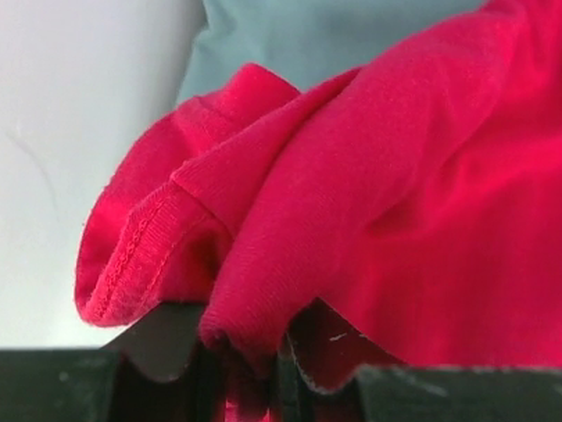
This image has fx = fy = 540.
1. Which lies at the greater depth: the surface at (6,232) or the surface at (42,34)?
The surface at (6,232)
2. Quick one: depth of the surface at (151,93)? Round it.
22 cm
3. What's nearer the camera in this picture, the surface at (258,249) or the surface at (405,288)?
The surface at (258,249)
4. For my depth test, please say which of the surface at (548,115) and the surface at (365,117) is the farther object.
The surface at (548,115)
